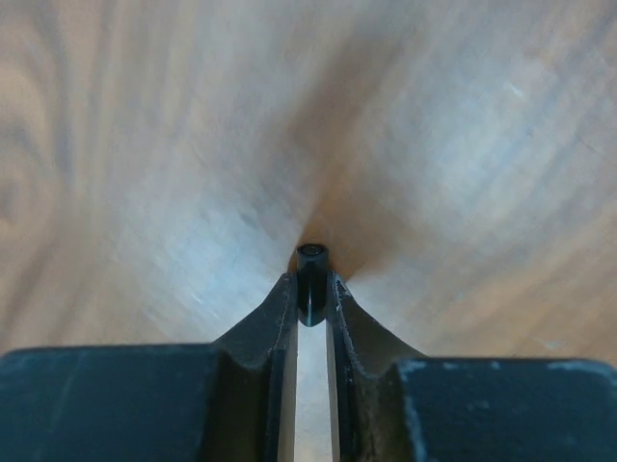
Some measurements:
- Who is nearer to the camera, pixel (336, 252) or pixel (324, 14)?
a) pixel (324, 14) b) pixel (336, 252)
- a
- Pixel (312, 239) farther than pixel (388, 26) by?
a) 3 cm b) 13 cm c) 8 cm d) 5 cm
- a
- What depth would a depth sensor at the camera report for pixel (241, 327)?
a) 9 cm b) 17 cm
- a
